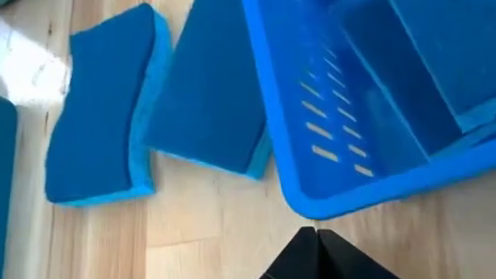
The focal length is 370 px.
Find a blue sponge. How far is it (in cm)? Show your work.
Pixel: (97, 161)
Edge pixels: (96, 204), (119, 15)
Size in pixels = √((119 - 96)² + (204 - 15)²) = 190 px
True size ≈ 10.7 cm
Distance from the camera = focal length · true size / size in pixels = 370 · 10.7 / 190 = 20.8 cm
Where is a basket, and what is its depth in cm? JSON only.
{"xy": [371, 144], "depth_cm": 13.1}
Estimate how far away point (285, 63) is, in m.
0.09
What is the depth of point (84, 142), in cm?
19.7
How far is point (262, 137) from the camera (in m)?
0.15
